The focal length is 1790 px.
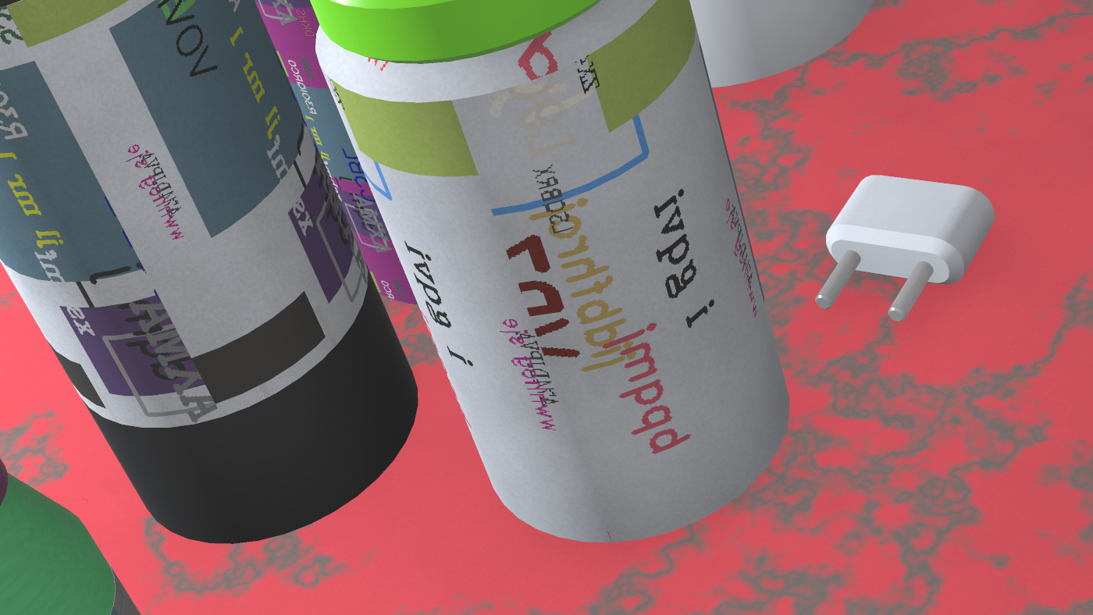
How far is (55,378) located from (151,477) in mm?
94

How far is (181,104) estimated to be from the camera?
1.198 feet

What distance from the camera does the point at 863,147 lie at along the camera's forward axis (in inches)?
19.18

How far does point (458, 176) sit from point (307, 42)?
111 millimetres

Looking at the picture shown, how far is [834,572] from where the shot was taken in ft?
1.235

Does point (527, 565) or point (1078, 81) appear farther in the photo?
point (1078, 81)

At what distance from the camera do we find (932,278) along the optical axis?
1.419 feet

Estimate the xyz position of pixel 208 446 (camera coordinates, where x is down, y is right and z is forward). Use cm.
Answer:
(3.2, -7.8, 41.2)

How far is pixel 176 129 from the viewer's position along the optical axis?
0.367 meters

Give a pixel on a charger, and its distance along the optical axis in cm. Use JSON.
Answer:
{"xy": [906, 236], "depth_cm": 43.1}

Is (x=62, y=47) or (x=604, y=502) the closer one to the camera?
(x=62, y=47)

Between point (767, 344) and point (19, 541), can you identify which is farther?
point (767, 344)

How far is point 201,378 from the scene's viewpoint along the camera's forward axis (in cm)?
39.9

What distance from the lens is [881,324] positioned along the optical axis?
431 millimetres

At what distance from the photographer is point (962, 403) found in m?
0.404

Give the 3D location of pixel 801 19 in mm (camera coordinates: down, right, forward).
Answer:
(-83, 74, 518)

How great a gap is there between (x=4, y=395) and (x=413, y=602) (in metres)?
0.167

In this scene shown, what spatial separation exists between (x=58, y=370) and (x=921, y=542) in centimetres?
25.7
